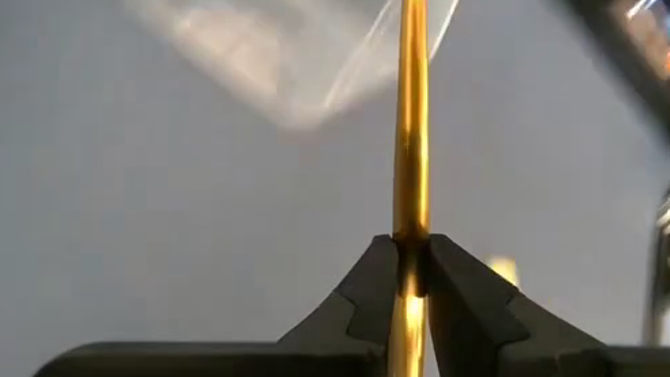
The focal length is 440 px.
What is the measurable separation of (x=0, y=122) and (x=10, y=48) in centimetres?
3.0

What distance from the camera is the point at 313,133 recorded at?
223 millimetres

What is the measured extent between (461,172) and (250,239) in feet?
0.467

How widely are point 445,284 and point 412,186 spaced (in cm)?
2.4

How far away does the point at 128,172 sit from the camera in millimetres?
176

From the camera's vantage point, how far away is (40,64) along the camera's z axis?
0.171 meters

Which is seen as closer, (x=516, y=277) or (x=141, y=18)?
(x=141, y=18)

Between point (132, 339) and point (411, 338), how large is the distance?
0.360 ft

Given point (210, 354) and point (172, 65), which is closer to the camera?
point (210, 354)

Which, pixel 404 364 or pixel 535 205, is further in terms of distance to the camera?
pixel 535 205

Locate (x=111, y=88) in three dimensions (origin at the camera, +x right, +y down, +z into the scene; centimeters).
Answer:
(-8.9, -4.0, 18.1)

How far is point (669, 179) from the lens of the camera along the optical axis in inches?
16.62

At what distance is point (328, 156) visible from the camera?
8.81 inches

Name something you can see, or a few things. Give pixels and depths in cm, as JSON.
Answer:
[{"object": "orange-brown utensil", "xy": [412, 118], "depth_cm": 9.5}]

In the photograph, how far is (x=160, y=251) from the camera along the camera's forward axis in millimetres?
174

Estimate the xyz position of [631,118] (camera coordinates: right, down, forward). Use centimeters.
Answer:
(29.6, -7.0, 41.3)

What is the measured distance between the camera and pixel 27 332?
14.8cm

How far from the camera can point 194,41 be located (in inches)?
8.02
